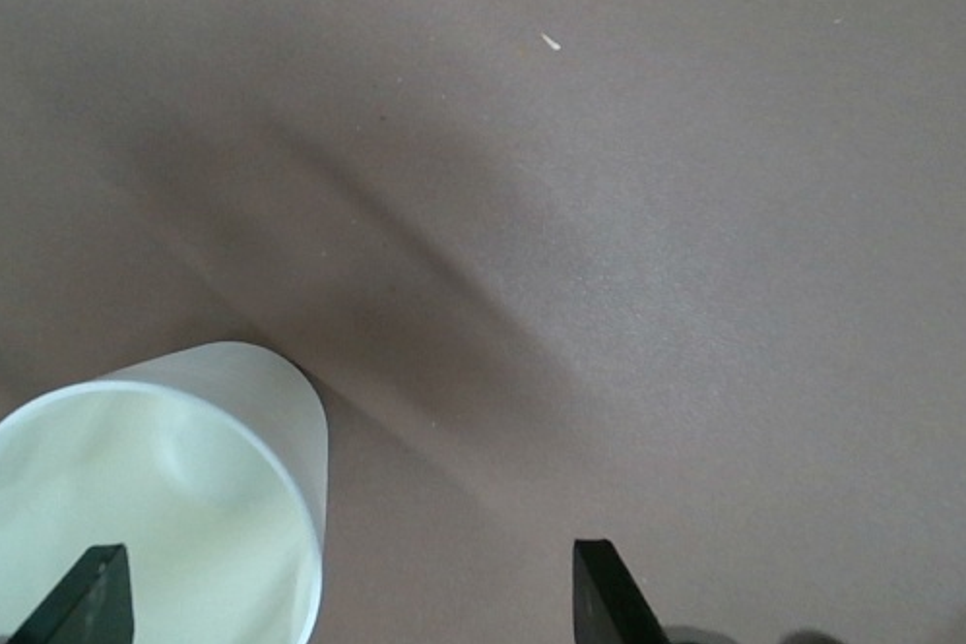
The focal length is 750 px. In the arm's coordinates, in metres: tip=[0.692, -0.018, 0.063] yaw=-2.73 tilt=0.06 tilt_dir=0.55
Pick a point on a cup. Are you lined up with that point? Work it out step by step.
Cup: pixel (183, 458)
Where the gripper would land: (374, 449)
Offset right in the image ≈ -0.059 m
Offset up in the image ≈ -0.003 m
Image right, in the arm's axes = (cos(yaw), sin(yaw)) = (cos(-2.73), sin(-2.73)) = (-0.916, -0.400)
Image up, in the arm's axes = (-sin(yaw), cos(yaw)) = (0.400, -0.916)
Move = offset right · image right + offset up · image up = -0.059 · (-0.916, -0.400) + (-0.003) · (0.400, -0.916) = (0.053, 0.026) m
New position = tip + move = (0.692, -0.018) + (0.053, 0.026) = (0.745, 0.008) m
Distance to move = √(0.053² + 0.026²) = 0.059 m
Lined up (within 0.02 m)? 0.059 ≥ 0.02, so no
